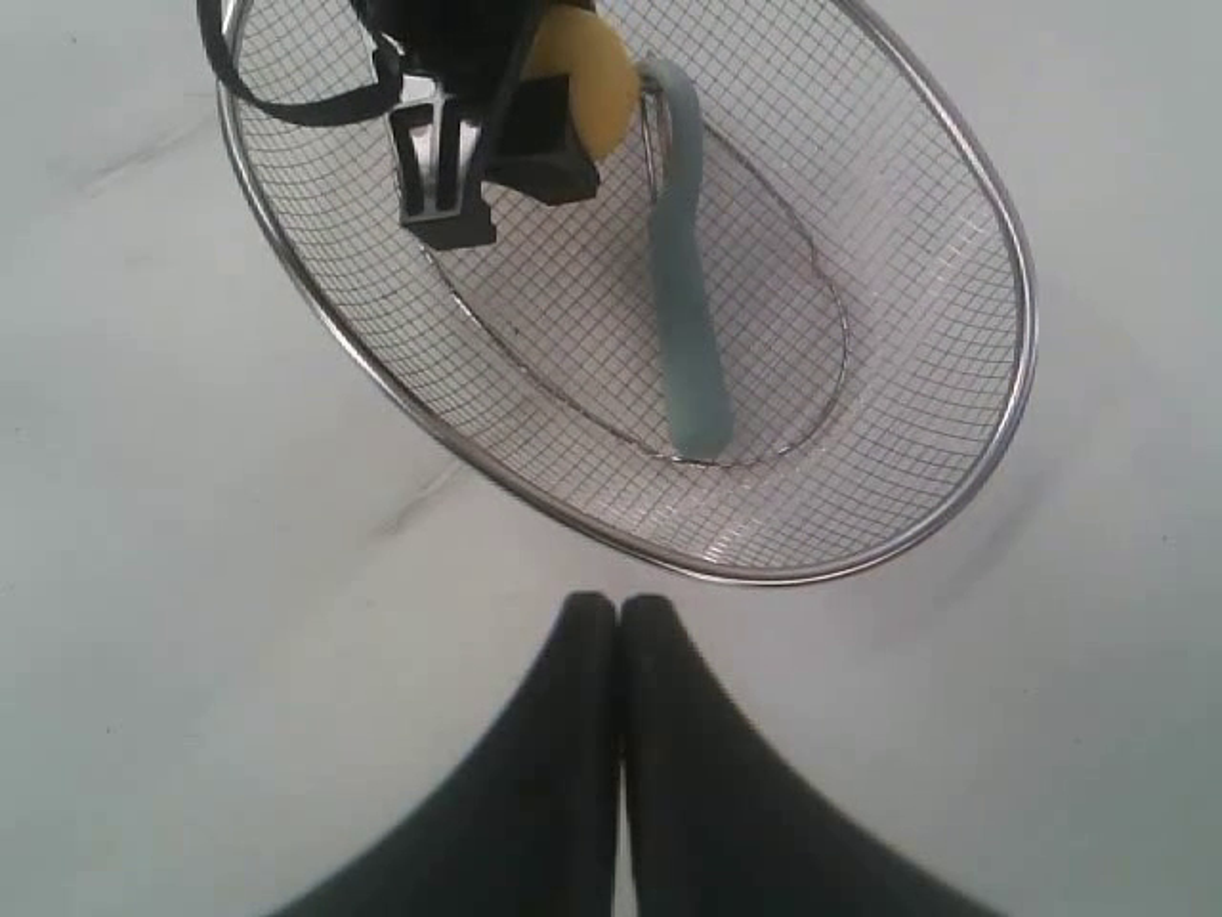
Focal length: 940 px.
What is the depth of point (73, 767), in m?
0.332
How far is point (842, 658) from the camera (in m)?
0.358
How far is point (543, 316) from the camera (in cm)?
37.3
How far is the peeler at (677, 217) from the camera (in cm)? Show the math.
Physical size ≈ 15.9 cm
Edge pixels: (661, 60), (704, 461)
Apparent size = √((704 − 661)² + (461 − 60)²) = 403 px
Distance = focal length × physical size ÷ apparent size = 940 × 15.9 ÷ 403 = 37.1 cm
